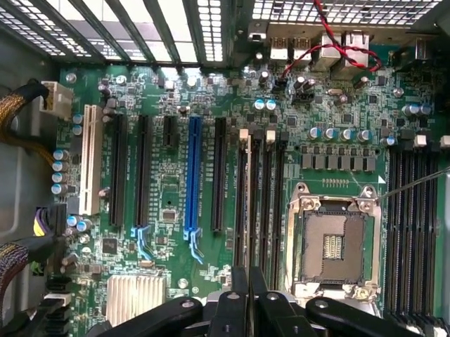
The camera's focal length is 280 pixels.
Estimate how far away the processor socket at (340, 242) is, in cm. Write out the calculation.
Real size ≈ 7.8 cm
Endpoints: (285, 241), (380, 244)
Apparent size = sqrt((380 - 285)^2 + (244 - 241)^2) = 95 px
Depth = focal length * real size / apparent size = 280 * 7.8 / 95 = 23.0 cm
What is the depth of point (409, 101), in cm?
22.7
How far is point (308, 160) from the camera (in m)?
0.222
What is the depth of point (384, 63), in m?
0.225
